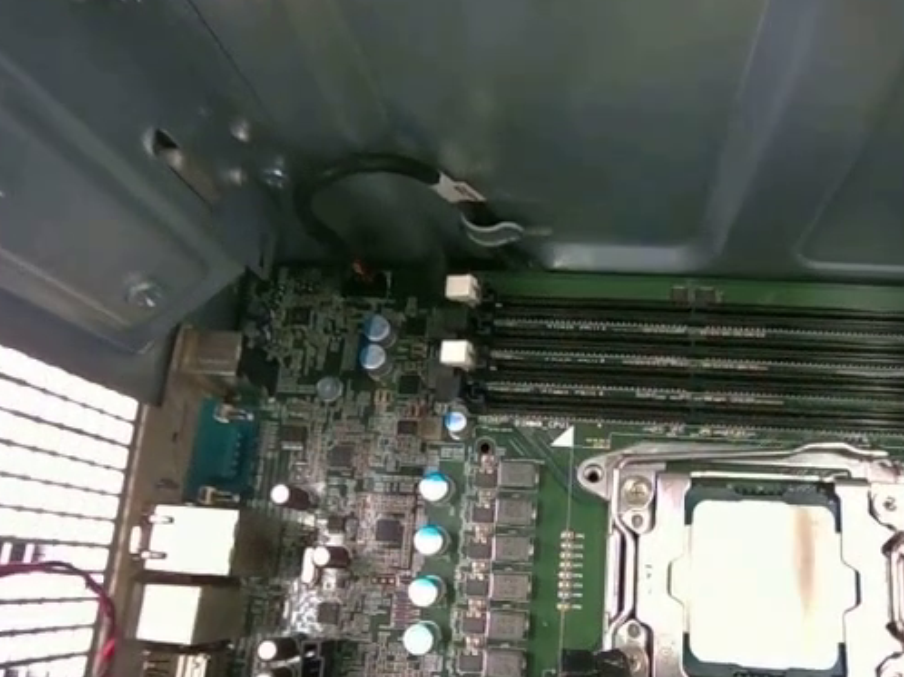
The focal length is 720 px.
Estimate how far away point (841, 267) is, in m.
0.21
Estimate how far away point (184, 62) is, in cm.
13.9
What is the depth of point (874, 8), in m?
0.12
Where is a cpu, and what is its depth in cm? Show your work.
Pixel: (763, 594)
Edges: (672, 585), (855, 585)
Apparent span = 855 - 672 = 183 px
True span ~ 4.9 cm
Depth = focal length * true span / apparent span = 720 * 4.9 / 183 = 19.3 cm
